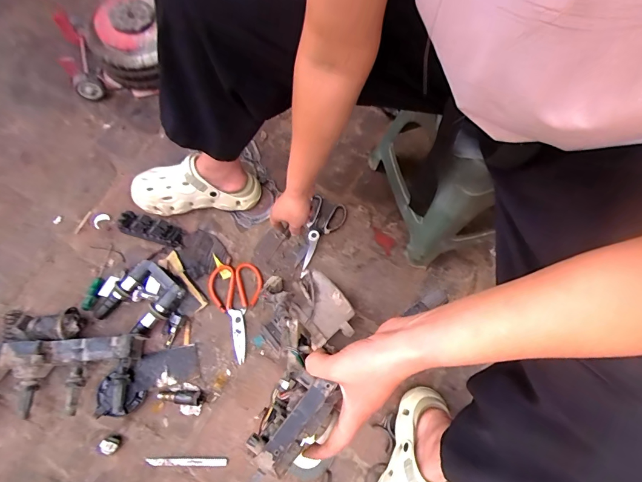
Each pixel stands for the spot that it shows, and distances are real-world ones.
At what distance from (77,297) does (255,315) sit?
0.36 m

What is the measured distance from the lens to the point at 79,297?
736 mm

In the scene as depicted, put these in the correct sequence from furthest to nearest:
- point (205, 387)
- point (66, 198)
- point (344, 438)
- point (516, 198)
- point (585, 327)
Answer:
point (66, 198)
point (205, 387)
point (516, 198)
point (344, 438)
point (585, 327)

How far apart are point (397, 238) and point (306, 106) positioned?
1.543 ft

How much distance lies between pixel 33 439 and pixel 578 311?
83.8cm

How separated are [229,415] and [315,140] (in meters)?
0.53

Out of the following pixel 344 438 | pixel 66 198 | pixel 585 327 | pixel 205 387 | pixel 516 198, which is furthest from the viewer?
pixel 66 198

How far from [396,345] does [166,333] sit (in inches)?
21.96

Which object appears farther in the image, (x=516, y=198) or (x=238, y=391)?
(x=238, y=391)

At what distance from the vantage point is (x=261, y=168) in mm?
885

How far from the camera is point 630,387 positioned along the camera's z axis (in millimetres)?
254

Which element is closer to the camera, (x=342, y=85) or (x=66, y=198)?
(x=342, y=85)

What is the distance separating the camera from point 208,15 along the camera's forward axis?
409mm

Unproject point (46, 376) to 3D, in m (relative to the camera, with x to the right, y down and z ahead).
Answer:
(-0.502, 0.248, 0.662)

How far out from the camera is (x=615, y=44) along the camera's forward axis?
0.19m

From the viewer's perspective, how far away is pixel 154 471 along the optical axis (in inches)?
25.10

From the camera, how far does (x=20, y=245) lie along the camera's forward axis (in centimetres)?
76.6

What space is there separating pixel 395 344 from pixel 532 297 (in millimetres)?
112

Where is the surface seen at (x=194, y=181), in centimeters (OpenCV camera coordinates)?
(-26.4, -12.3, 75.8)

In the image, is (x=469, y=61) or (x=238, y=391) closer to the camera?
(x=469, y=61)

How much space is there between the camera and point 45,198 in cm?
80.7

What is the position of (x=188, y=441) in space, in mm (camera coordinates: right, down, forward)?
(-243, 368, 665)

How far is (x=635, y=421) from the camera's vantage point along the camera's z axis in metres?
0.24
